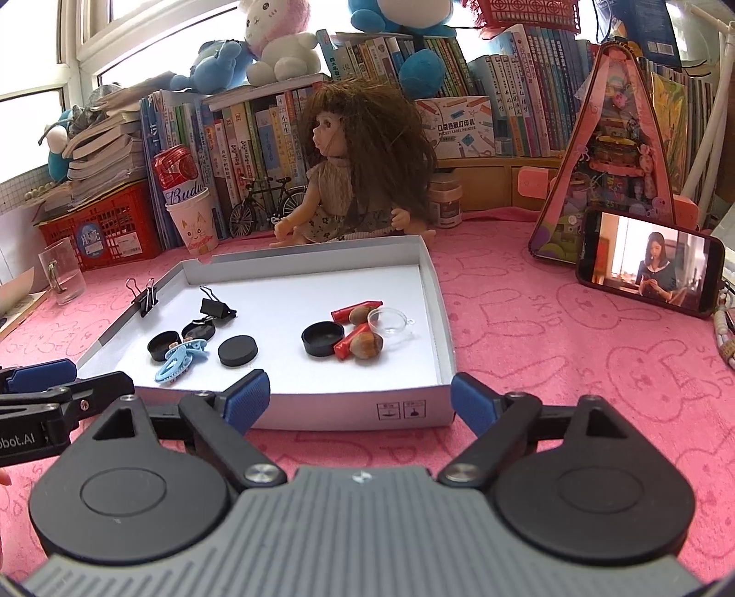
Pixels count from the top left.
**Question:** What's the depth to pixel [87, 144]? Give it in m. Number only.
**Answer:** 0.450

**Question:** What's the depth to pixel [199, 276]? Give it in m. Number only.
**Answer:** 0.400

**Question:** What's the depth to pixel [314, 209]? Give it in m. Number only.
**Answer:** 0.466

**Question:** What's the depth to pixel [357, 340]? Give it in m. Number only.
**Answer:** 0.245

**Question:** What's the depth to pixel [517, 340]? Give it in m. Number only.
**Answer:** 0.244

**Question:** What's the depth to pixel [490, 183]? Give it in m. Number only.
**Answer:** 0.480

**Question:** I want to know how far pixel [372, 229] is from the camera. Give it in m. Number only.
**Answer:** 0.442

